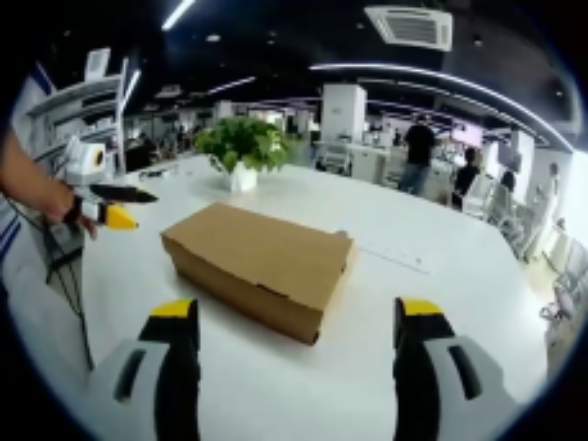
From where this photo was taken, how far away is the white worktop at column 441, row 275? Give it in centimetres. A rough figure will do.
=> Estimated at 33 cm.
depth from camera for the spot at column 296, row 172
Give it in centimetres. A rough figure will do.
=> Close to 108 cm.
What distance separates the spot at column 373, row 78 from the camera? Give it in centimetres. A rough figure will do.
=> About 385 cm from the camera.
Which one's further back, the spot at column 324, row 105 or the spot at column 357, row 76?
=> The spot at column 324, row 105 is further.
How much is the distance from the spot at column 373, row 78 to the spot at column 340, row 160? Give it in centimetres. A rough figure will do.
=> 309 cm or so.
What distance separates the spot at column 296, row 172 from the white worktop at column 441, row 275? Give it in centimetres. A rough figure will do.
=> About 91 cm.
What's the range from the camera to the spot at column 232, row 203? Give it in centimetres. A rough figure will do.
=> Somewhere near 64 cm.
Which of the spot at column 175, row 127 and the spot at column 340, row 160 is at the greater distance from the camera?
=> That would be the spot at column 175, row 127.
